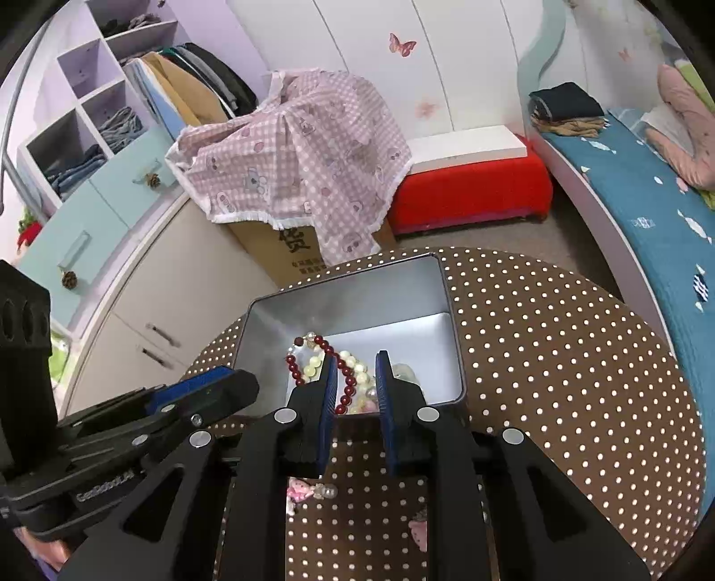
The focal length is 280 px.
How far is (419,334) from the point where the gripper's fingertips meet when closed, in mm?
97

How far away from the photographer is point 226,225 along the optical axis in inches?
36.06

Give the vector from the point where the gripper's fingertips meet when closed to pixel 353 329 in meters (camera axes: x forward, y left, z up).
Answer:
(0.104, 0.000, 0.011)

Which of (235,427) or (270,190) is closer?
(235,427)

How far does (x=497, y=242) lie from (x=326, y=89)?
0.943 meters

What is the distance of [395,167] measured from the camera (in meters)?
1.022

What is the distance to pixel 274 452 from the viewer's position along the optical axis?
6.3cm

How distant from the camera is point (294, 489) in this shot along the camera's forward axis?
16.4cm

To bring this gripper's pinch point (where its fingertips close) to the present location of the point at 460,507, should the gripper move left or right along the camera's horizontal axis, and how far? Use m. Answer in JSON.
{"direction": "right", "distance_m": 0.022}

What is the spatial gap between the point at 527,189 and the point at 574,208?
38.7 cm

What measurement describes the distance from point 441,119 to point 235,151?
100.7 centimetres

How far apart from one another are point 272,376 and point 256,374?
0.018 meters

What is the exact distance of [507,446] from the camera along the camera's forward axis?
5.9 centimetres

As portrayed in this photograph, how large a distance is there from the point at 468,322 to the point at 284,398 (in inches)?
6.24

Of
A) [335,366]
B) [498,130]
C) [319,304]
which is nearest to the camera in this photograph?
[335,366]

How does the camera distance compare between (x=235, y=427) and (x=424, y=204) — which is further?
(x=424, y=204)

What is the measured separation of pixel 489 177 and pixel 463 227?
32.5cm

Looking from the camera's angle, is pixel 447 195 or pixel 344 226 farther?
pixel 447 195

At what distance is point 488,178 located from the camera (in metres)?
0.960

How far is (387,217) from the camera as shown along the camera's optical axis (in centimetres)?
120.6

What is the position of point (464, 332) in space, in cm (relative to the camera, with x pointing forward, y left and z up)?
(19.7, -8.5, -2.6)

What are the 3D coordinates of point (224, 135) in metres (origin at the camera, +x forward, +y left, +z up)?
(0.783, 0.453, 0.577)

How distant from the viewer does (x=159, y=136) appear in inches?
27.45

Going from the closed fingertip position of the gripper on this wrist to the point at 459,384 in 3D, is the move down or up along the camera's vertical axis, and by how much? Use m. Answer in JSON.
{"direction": "down", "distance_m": 0.023}

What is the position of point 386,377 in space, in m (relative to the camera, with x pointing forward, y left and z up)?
(0.100, -0.013, -0.029)

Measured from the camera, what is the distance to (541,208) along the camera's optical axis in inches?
39.22

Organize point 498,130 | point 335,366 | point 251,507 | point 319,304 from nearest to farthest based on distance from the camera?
point 251,507 → point 335,366 → point 319,304 → point 498,130
